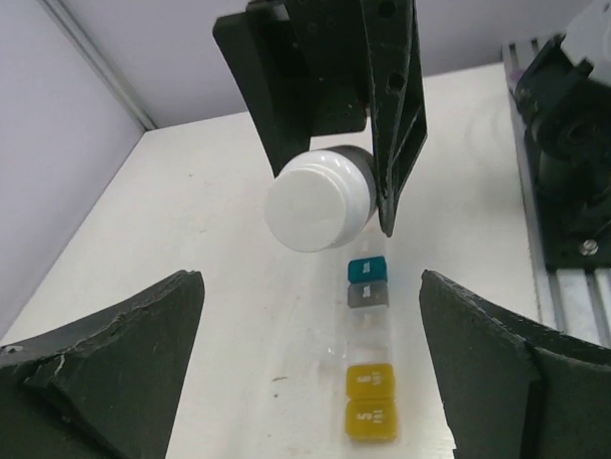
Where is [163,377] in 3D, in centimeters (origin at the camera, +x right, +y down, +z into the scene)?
(-4.1, 4.3, 11.4)

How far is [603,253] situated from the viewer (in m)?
0.346

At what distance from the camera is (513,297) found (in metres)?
0.355

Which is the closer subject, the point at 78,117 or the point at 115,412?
the point at 115,412

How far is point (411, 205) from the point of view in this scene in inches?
18.23

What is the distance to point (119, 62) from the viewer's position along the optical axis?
772 millimetres

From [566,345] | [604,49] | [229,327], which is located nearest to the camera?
[566,345]

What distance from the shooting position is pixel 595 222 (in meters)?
0.362

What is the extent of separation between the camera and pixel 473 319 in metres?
0.098

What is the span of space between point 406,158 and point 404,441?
229mm

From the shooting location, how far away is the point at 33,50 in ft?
2.187

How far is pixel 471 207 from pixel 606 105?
16.1 cm

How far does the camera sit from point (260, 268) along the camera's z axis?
0.485 meters

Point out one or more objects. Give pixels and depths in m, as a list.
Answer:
- cap [321, 201]: 0.171 m
- strip [369, 356]: 0.367 m

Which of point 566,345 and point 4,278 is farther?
point 4,278

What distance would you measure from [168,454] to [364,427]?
7.89 inches

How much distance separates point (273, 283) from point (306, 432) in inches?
6.73

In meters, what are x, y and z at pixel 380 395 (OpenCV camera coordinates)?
(0.061, 0.136, 0.319)
